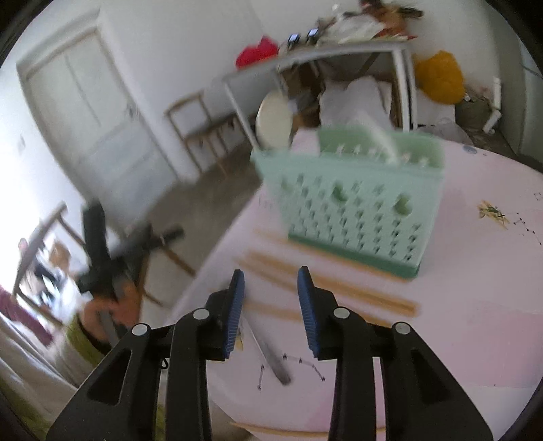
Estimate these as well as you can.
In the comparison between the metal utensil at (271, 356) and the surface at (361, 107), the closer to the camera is the metal utensil at (271, 356).
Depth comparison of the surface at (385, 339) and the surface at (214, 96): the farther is the surface at (214, 96).
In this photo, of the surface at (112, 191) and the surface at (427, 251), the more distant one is the surface at (112, 191).
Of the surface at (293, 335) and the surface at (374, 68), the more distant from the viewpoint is the surface at (374, 68).
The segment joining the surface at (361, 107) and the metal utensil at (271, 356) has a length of 1486 mm.
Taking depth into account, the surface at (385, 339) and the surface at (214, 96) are 2073 mm apart.
